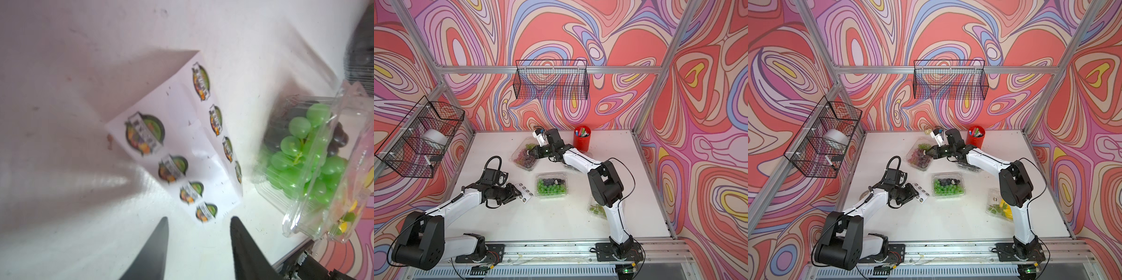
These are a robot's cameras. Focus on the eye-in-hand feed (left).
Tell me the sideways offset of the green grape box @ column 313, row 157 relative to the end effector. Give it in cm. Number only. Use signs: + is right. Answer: 10
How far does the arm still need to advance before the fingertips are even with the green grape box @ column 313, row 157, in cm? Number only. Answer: 5
